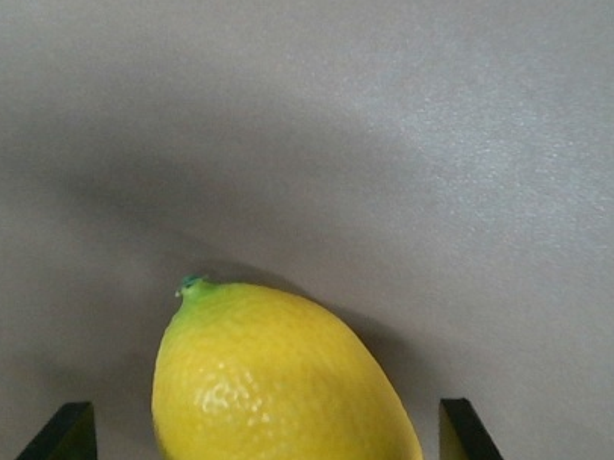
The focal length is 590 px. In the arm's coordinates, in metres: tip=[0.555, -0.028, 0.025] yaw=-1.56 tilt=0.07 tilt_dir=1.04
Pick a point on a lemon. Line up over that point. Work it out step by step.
Lemon: at (283, 430)
Going straight down, the gripper lands at: (269, 409)
Gap right in the picture ~ 0.006 m
Gap up in the picture ~ 0.007 m (as if seen from straight overhead; perspective puts the point's pixel below the landing spot)
Picture right, in the arm's axes = (cos(yaw), sin(yaw)) = (cos(-1.56), sin(-1.56)) = (0.011, -1.000)
Picture up, in the arm's axes = (-sin(yaw), cos(yaw)) = (1.000, 0.011)
Move = gap right * picture right + gap up * picture up = 0.006 * (0.011, -1.000) + 0.007 * (1.000, 0.011) = (0.007, -0.006) m
Target = tip + move = (0.555, -0.028) + (0.007, -0.006) = (0.562, -0.034) m
Length of the move = sqrt(0.007**2 + (-0.006)**2) = 0.009 m
Lined up before moving (within 0.02 m)? 0.009 < 0.02, so yes
